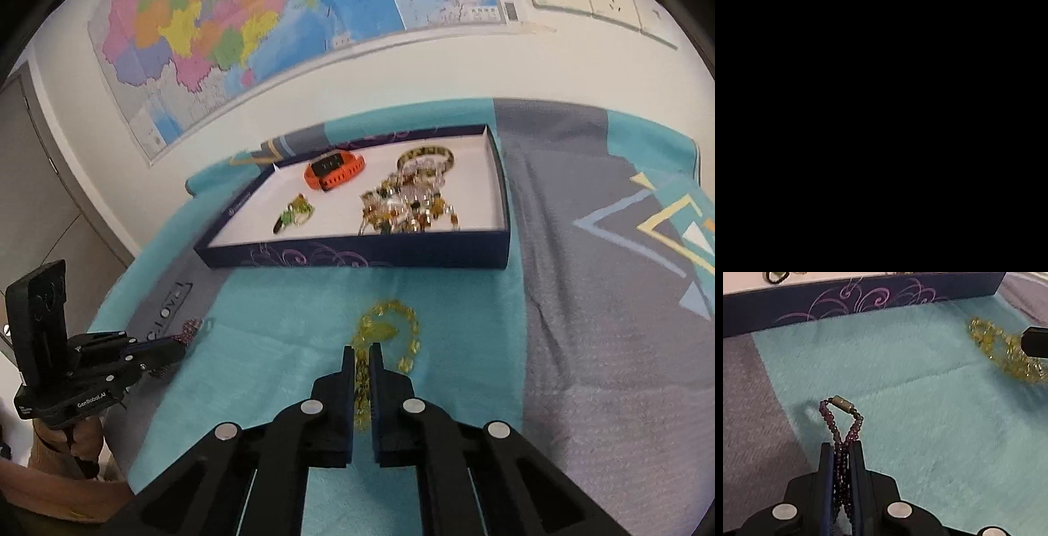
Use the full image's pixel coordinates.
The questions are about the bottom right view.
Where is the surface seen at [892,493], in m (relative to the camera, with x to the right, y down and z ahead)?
(0.003, 0.028, 0.094)

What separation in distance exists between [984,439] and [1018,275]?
287mm

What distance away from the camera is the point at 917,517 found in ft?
0.27

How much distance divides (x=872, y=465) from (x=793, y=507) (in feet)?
0.22

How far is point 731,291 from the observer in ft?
0.60

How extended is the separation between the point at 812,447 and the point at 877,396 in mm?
49

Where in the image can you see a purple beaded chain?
(843, 451)

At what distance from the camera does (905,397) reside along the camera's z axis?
0.573ft

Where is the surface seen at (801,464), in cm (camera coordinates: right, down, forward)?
(-3.7, 2.8, 13.3)

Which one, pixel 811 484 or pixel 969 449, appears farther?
pixel 969 449

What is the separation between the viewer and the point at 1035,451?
179 millimetres

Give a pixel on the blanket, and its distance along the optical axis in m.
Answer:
[926,412], 0.172 m

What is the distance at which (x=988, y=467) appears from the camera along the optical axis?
161 mm

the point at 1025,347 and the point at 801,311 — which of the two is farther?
the point at 1025,347

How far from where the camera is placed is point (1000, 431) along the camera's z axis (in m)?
0.18

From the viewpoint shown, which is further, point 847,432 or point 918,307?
point 918,307

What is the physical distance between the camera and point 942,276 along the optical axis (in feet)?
0.73

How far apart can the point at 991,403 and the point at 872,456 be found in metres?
0.09

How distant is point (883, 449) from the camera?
151 millimetres
